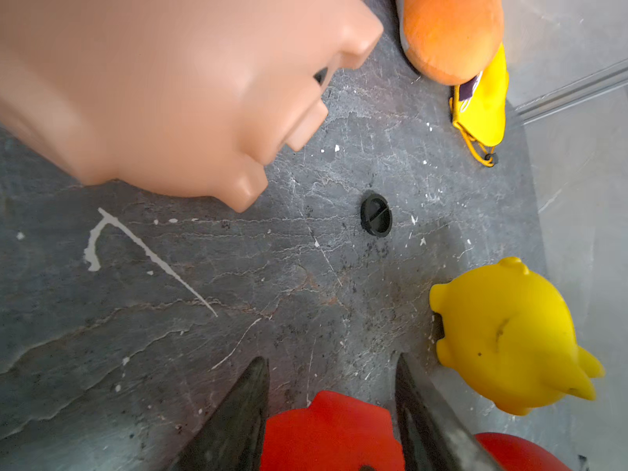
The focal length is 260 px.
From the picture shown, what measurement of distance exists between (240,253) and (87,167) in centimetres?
8.4

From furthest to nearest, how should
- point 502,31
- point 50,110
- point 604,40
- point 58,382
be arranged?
point 604,40 → point 502,31 → point 58,382 → point 50,110

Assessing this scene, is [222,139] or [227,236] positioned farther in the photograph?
[227,236]

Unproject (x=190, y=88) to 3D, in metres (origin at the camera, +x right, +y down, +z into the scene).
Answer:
(-0.031, -0.035, 0.068)

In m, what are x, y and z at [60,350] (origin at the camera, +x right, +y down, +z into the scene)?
(-0.096, 0.041, 0.108)

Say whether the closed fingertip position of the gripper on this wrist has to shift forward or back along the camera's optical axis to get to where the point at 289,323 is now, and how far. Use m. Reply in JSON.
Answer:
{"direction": "forward", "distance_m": 0.069}

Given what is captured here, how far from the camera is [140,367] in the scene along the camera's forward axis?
0.122 meters

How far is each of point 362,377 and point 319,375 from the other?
0.134ft

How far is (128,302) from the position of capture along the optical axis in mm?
122

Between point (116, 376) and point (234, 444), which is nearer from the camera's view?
point (234, 444)

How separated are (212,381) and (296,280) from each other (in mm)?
66

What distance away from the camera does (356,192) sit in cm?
21.6

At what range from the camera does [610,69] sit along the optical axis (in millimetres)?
496

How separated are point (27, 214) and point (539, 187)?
81.9 centimetres

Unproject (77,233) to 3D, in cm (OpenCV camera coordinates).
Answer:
(-9.7, -0.1, 11.5)

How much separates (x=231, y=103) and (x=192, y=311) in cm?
10.0

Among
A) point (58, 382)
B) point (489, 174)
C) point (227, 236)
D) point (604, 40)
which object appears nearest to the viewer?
point (58, 382)

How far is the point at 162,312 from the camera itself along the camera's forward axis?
12.9cm

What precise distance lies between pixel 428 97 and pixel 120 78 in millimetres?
344

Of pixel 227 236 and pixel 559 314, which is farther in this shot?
pixel 559 314

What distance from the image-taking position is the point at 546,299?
0.199 metres

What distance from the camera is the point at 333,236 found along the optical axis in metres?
0.195

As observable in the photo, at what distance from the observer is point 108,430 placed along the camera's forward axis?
0.114 meters

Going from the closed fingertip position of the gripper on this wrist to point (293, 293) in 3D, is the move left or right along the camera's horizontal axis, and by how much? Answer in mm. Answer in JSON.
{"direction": "left", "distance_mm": 19}

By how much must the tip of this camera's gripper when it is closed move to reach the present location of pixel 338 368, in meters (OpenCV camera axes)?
(0.011, 0.038, 0.086)

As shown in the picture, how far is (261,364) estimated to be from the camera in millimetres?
93

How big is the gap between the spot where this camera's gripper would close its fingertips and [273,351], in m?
0.069
